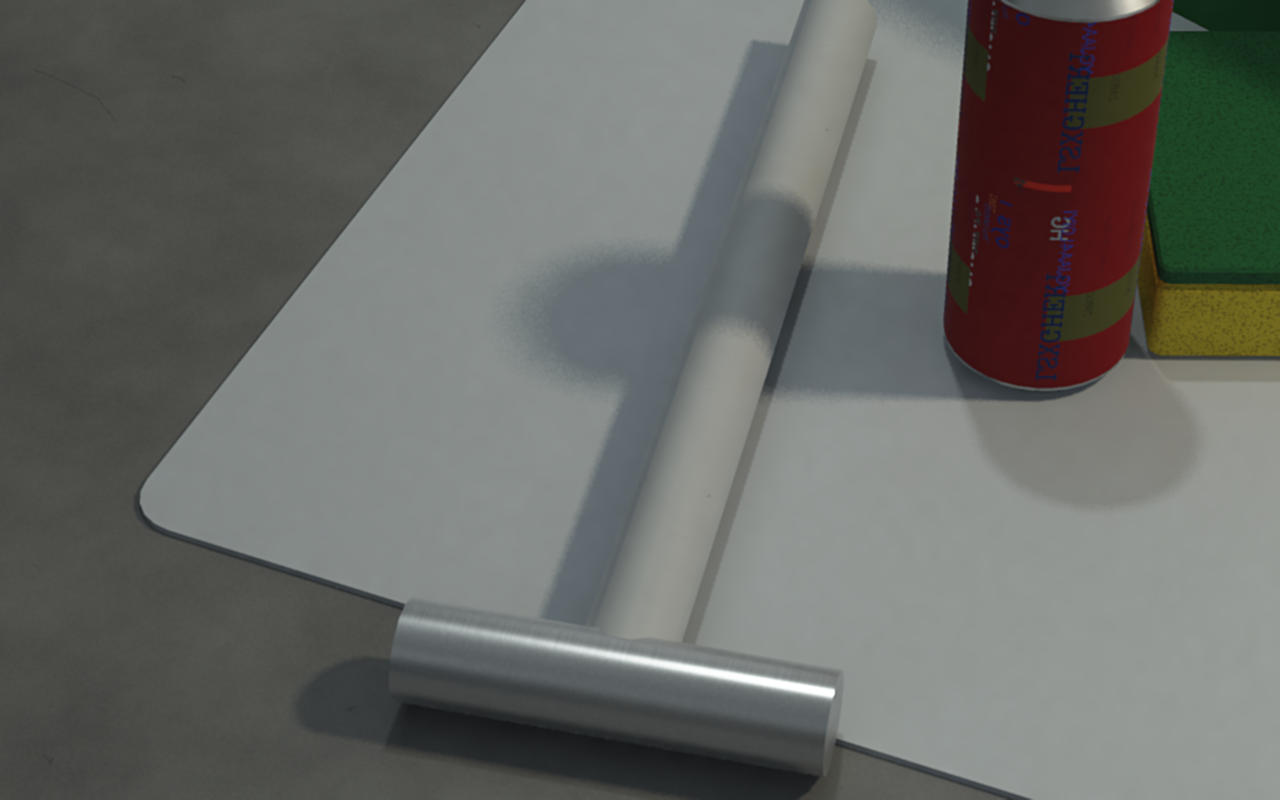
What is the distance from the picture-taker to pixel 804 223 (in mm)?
911

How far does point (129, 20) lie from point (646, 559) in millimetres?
325

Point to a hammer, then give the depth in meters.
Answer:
[681,492], 0.818 meters

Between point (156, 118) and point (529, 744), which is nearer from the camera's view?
point (529, 744)

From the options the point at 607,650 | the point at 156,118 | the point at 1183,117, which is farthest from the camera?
the point at 156,118

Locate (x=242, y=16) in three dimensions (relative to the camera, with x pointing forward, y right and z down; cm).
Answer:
(102.6, -13.0, -12.5)

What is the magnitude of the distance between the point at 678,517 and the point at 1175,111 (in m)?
0.219

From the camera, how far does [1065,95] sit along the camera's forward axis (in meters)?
0.811

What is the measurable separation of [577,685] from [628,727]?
0.053ft

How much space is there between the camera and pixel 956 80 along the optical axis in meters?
0.994

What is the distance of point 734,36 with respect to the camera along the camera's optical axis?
3.323 ft

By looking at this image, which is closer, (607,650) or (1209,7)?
(607,650)

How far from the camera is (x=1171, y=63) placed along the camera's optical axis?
3.097 ft

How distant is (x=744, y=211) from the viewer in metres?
0.907

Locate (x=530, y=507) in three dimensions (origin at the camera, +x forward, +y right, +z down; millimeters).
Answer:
(851, -30, 29)

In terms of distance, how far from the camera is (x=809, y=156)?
92.7 cm

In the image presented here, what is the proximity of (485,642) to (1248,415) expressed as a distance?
0.776ft

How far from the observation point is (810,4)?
98.6cm
